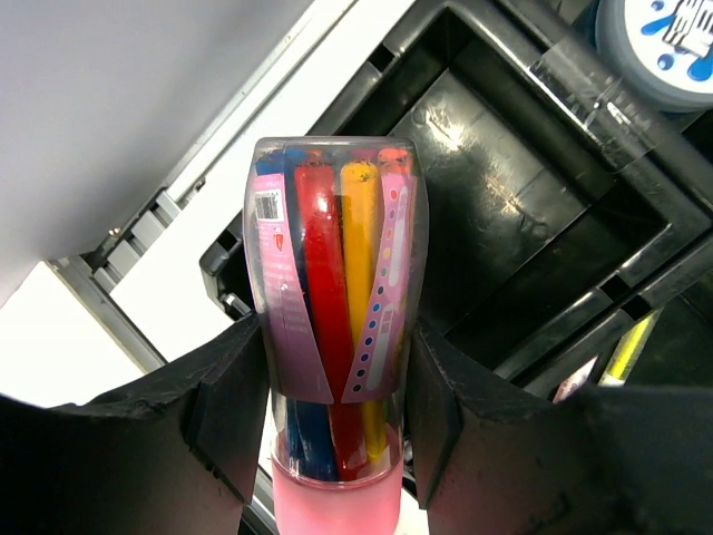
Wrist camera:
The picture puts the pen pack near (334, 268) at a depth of 0.107 metres.
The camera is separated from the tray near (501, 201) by 0.219 metres.
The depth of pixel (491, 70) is 0.160 metres.
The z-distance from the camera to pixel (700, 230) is 0.137 metres.
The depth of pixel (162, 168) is 0.283 metres.
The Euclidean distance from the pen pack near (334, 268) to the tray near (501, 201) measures 0.141 metres.
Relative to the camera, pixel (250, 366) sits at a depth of 0.115 metres.
